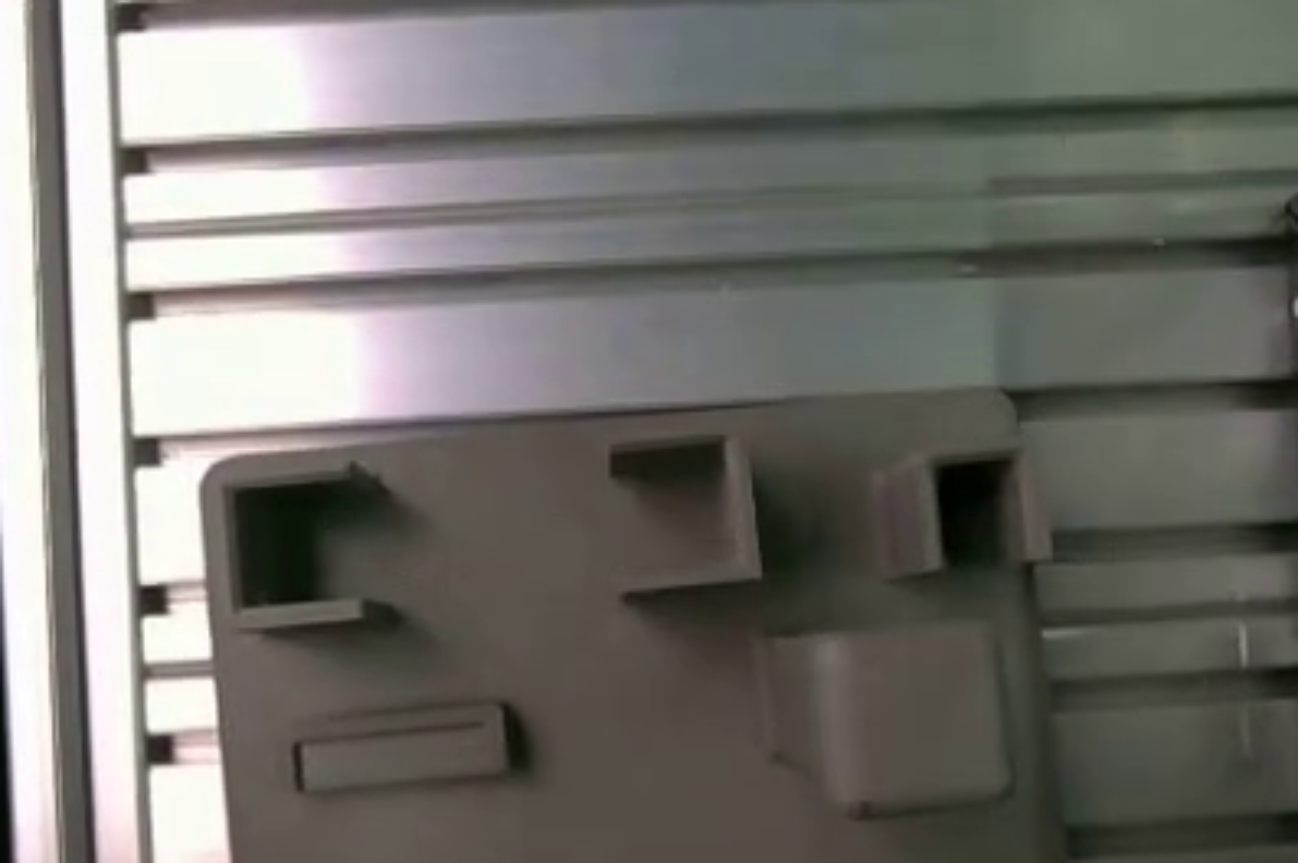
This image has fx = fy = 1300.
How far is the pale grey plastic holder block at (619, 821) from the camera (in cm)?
34.2
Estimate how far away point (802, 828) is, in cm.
34.0
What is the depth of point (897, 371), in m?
0.35
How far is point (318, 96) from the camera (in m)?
0.35
